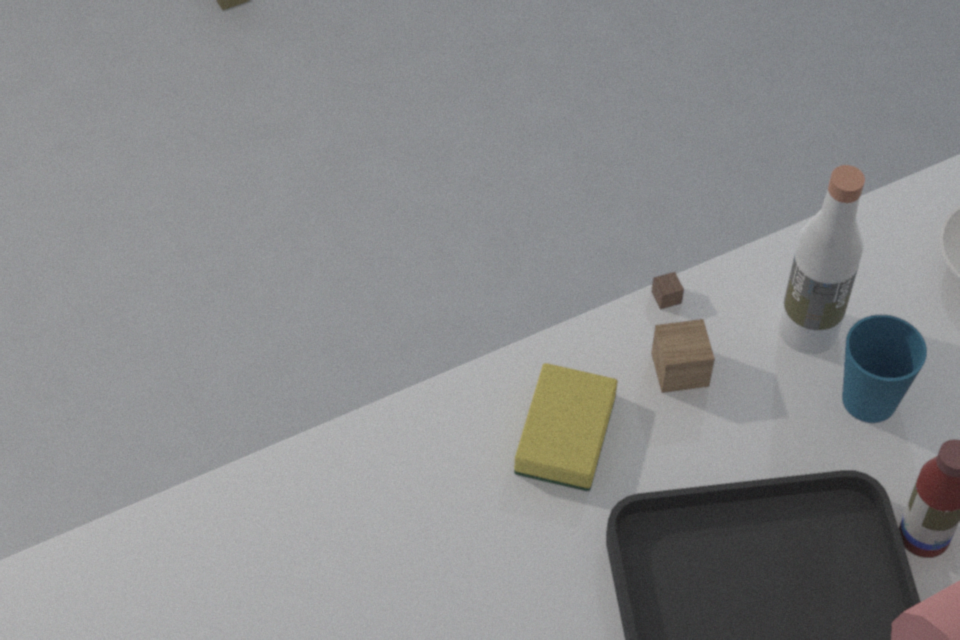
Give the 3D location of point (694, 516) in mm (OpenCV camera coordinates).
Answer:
(196, 180, 1793)

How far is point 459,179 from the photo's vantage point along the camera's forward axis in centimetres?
289.7

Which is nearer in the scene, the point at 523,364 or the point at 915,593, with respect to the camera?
the point at 915,593

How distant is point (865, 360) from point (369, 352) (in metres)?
0.996

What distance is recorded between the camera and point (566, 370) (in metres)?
1.854

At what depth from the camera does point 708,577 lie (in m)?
1.756

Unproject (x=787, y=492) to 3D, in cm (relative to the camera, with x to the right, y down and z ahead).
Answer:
(28.3, 15.9, 180.2)

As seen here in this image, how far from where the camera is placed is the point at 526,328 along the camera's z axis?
8.994ft

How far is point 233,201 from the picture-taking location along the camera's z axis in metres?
2.867

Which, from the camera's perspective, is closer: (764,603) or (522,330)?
(764,603)

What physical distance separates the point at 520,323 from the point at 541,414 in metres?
0.925

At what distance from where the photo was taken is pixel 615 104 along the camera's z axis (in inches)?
117.65

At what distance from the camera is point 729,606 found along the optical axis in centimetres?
174.0

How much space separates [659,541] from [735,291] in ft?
0.982

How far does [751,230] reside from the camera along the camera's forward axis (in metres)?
2.849

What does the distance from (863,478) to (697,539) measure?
0.535 ft

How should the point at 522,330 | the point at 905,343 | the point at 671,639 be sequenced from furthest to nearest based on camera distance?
the point at 522,330 → the point at 905,343 → the point at 671,639
